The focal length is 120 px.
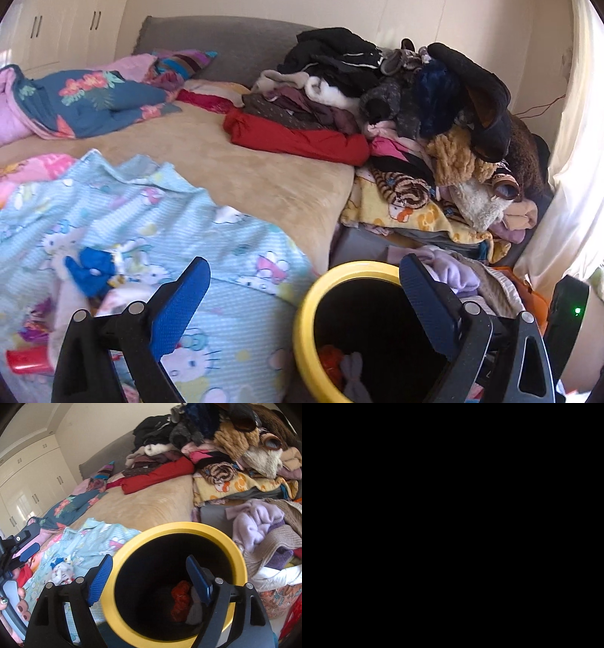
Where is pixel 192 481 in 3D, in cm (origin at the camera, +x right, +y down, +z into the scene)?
(27.9, -29.3, 70.4)

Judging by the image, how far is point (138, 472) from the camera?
0.75 metres

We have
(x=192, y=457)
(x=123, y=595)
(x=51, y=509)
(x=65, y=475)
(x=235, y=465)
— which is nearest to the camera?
(x=123, y=595)

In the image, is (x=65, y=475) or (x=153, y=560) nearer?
(x=153, y=560)

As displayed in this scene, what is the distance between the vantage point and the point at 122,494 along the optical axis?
2.685 feet

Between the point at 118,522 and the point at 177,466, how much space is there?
49.3 centimetres

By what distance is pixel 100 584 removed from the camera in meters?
0.08

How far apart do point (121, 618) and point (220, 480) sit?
0.70m

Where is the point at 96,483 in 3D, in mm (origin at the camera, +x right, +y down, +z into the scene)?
(-636, -492, 1204)

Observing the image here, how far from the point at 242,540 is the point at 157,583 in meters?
0.31

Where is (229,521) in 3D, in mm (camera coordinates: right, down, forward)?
(451, -23, 560)

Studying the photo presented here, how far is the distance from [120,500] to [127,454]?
95.8cm

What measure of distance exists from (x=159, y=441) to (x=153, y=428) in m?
0.20

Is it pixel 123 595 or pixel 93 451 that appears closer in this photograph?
pixel 123 595

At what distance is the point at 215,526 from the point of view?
64.2cm

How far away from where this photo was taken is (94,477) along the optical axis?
4.841 ft

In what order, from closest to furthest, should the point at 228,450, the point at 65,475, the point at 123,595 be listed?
the point at 123,595, the point at 228,450, the point at 65,475

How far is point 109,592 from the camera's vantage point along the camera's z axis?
18.9 cm

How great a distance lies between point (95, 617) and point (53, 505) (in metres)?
2.95

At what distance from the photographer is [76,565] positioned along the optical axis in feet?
1.03

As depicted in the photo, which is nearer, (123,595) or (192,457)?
(123,595)

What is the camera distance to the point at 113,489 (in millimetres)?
1158

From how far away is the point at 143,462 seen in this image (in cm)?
76.8
